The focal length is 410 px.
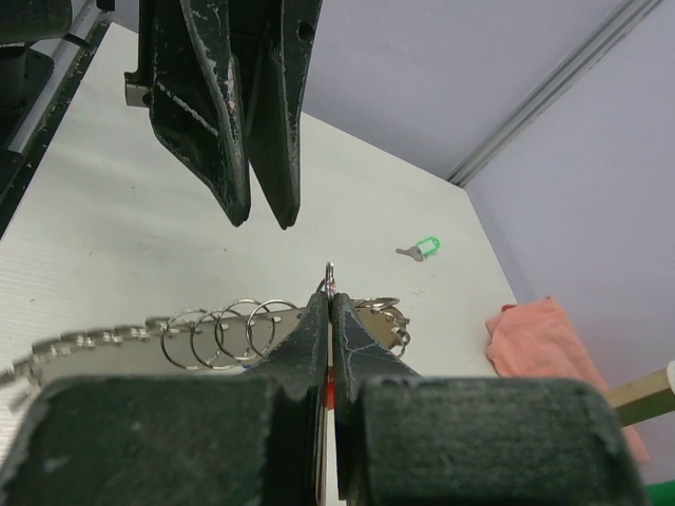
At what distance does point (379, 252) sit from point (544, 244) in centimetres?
34.1

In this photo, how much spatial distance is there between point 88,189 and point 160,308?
0.447ft

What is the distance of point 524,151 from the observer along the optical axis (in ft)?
2.628

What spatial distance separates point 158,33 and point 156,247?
0.805 ft

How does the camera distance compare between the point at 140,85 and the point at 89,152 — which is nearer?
the point at 140,85

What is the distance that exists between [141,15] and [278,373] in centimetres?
17.4

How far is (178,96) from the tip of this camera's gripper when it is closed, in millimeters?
111

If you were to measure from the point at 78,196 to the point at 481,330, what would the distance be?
20.48 inches

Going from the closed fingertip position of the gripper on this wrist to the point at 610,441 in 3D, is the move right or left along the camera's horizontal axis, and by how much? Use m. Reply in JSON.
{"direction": "right", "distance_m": 0.023}

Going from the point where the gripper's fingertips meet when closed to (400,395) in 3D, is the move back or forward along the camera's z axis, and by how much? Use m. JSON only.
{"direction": "back", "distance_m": 0.116}

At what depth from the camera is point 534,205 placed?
754mm

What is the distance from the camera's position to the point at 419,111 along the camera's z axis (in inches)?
30.87

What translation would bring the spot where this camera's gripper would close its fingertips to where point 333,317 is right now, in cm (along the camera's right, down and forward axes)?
(0.1, 0.1, -3.1)

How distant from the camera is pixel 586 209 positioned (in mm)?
671

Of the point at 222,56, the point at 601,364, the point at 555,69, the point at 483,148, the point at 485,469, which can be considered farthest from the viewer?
the point at 483,148

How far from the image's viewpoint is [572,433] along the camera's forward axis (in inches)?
1.23

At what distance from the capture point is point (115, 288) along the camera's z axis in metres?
0.333

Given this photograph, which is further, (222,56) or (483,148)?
(483,148)

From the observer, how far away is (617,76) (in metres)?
0.681

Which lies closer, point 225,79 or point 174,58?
point 225,79

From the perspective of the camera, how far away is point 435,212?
0.737 metres

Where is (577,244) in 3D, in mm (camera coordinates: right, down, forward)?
(394, -17, 670)

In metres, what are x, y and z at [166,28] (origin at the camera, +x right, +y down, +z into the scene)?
(-0.069, -0.091, 0.165)

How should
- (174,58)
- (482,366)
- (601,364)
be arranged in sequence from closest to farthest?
1. (174,58)
2. (482,366)
3. (601,364)

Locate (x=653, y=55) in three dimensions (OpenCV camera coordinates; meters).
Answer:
(0.497, -0.313, 0.642)

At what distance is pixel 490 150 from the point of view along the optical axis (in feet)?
2.794

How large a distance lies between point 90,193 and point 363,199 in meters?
0.368
